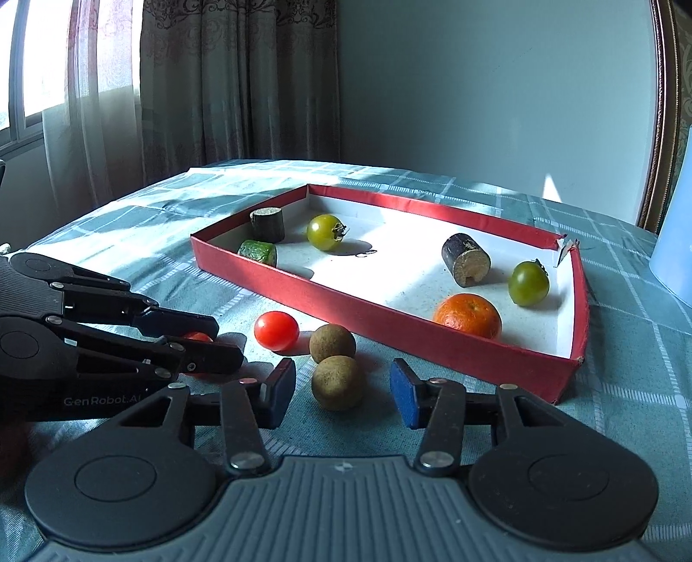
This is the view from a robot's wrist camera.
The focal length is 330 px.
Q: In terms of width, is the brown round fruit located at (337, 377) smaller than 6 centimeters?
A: yes
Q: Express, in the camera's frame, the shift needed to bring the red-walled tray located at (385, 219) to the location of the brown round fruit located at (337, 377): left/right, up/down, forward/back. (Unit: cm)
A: 5.1 left / 12.1 down / 21.0 back
